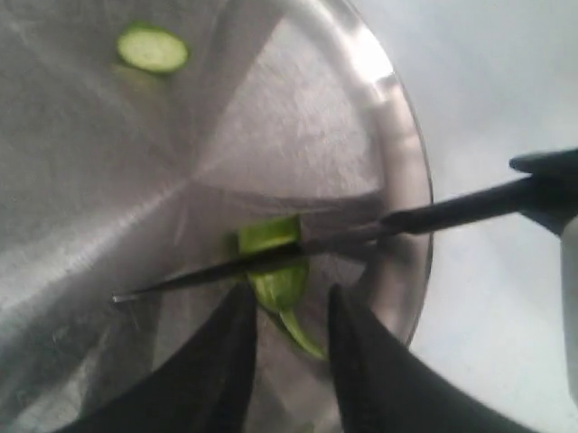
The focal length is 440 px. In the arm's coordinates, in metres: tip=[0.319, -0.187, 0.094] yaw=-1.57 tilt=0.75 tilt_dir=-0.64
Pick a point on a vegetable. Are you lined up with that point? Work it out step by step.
Vegetable: at (147, 47)
Spot straight below the gripper: (208, 308)
Offset right in the image ≈ -0.033 m
Offset up in the image ≈ 0.099 m
Image right, in the arm's axes = (cos(yaw), sin(yaw)) = (cos(-1.57), sin(-1.57)) = (0.001, -1.000)
Image up, in the arm's axes = (-sin(yaw), cos(yaw)) = (1.000, 0.001)
Move = offset right × image right + offset up × image up = -0.033 × (0.001, -1.000) + 0.099 × (1.000, 0.001) = (0.099, 0.033) m
Goal = tip + move = (0.319, -0.187) + (0.099, 0.033) = (0.418, -0.154) m
Distance to move = √(0.099² + 0.033²) = 0.104 m
Lined up (within 0.02 m)? 0.104 ≥ 0.02, so no
